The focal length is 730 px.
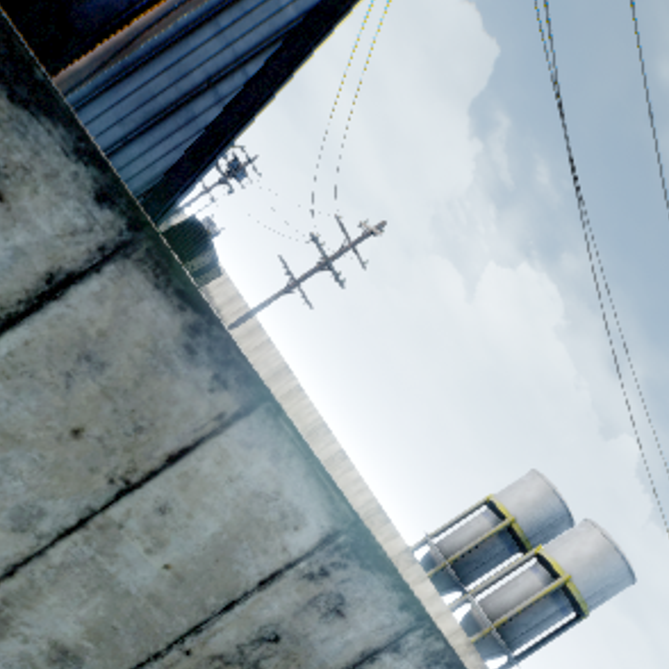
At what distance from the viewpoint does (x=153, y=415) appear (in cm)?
446

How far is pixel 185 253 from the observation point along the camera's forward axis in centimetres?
6441

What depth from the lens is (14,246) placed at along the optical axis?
3.98 meters

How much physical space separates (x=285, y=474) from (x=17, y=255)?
6.88 ft

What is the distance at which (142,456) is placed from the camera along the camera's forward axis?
452cm

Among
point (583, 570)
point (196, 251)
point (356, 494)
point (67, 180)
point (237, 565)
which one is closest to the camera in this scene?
point (67, 180)

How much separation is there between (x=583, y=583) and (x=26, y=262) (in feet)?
122

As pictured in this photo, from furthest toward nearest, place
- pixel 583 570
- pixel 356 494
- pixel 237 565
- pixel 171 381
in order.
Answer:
1. pixel 356 494
2. pixel 583 570
3. pixel 237 565
4. pixel 171 381

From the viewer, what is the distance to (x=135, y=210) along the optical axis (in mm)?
4097

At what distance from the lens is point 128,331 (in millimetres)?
4272

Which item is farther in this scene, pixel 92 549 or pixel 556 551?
pixel 556 551

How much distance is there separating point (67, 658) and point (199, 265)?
211 feet

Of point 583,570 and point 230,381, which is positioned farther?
point 583,570

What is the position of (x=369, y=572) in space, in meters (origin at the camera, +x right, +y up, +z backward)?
(0.26, -1.82, -5.31)

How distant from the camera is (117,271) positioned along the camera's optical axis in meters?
4.16

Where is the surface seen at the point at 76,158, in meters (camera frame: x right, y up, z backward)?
(-1.33, 0.87, -3.94)

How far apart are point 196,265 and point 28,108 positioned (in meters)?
64.4

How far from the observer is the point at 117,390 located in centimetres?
435

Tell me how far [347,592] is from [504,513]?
3832cm

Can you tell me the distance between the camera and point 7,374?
163 inches

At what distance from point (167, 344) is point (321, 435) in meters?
43.1

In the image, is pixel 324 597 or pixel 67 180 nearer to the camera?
pixel 67 180

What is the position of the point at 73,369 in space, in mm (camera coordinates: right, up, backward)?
(-1514, -232, -4243)
